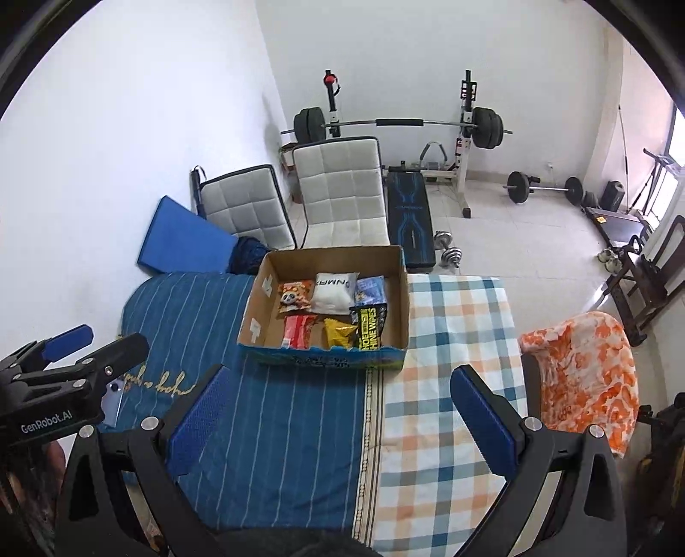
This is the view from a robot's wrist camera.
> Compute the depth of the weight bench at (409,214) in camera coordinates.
1.703 m
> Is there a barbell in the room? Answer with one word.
Yes
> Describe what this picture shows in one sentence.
Robot grippers reach over a cloth-covered table holding an open cardboard box of packaged items, in a white-walled room with chairs and exercise equipment behind it.
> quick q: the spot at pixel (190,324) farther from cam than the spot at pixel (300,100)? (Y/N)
N
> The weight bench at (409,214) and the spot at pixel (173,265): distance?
1.454 m
